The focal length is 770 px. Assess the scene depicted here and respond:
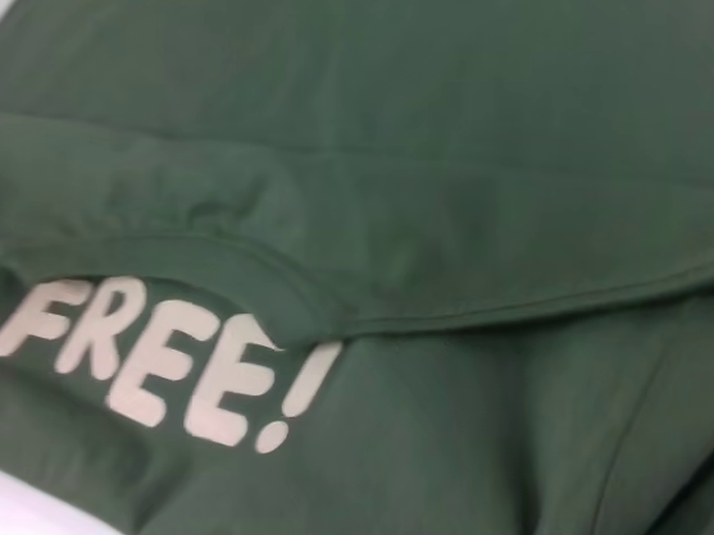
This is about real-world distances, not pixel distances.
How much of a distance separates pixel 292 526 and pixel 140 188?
20.0cm

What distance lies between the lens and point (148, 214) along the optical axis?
1.256 feet

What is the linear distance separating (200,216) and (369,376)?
131 millimetres

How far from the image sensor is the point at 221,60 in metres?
0.435

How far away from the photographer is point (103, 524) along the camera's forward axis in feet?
0.977

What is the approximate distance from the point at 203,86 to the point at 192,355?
0.562 ft

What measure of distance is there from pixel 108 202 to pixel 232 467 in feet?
0.567

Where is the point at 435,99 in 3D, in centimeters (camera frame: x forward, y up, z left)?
(35.3, 7.7, -3.6)

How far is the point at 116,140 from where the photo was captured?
42.7 centimetres

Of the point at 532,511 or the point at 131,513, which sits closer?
the point at 532,511

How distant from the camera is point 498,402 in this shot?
266 millimetres

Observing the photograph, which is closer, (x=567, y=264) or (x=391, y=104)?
(x=567, y=264)

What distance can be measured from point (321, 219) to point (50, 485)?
0.501 ft

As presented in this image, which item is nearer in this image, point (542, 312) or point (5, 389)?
point (542, 312)

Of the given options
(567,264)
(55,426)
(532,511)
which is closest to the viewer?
(532,511)

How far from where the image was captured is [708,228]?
0.881ft

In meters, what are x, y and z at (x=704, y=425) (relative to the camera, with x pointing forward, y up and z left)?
(0.234, -0.047, -0.104)

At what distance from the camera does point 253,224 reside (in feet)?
1.155

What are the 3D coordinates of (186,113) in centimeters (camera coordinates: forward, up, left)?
(42.0, 8.4, 9.2)

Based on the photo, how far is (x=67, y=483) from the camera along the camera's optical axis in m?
0.312

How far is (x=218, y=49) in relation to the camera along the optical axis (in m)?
0.443

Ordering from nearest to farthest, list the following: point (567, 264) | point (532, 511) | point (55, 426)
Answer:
1. point (532, 511)
2. point (567, 264)
3. point (55, 426)

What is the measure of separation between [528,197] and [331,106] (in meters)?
0.121
